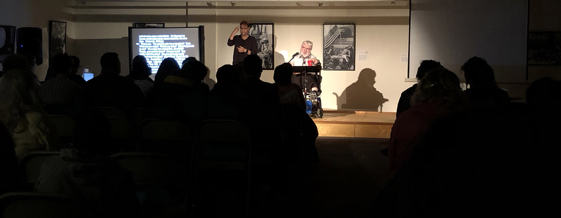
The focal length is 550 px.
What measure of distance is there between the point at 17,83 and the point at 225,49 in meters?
8.44

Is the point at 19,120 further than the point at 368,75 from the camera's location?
No

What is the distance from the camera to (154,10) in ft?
37.3

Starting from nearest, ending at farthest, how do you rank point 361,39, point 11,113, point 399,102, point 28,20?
point 11,113 < point 399,102 < point 28,20 < point 361,39

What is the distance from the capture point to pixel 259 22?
11.3 meters

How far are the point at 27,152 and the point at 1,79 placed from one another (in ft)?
2.72

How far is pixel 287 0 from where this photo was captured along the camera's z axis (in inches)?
423

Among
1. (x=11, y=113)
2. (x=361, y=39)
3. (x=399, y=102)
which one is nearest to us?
(x=11, y=113)

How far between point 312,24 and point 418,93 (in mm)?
8294

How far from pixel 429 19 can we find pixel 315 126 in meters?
3.61

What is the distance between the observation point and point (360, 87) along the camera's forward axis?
11.3 meters

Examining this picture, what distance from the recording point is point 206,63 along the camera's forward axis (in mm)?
11325

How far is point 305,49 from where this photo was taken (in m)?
11.2

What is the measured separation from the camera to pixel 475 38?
8303 millimetres

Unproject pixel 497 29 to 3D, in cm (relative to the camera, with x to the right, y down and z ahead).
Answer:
(325, -120, 819)

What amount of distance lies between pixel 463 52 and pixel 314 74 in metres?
2.82

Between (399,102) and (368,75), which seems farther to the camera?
(368,75)

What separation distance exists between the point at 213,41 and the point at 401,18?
12.7 ft

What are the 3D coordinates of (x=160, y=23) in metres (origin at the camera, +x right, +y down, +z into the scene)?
(-2.47, -1.76, 11.31)

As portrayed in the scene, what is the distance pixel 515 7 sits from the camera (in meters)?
8.08

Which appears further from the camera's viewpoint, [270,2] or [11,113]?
[270,2]

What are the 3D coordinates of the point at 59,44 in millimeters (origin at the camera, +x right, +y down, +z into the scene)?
(-4286, -1247, 10637)

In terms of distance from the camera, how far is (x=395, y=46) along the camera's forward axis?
1106 cm
